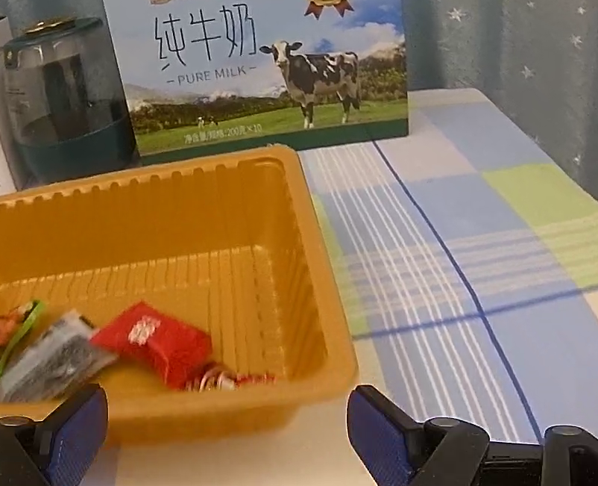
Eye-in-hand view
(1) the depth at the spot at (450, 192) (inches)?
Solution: Around 18.1 inches
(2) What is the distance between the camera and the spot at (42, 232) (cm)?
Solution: Around 37.8 centimeters
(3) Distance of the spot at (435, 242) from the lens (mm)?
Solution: Around 401 millimeters
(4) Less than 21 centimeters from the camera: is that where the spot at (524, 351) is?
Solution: No
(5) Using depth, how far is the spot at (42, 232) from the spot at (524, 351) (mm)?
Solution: Around 337 millimeters
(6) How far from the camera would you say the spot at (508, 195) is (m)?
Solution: Around 0.444 meters
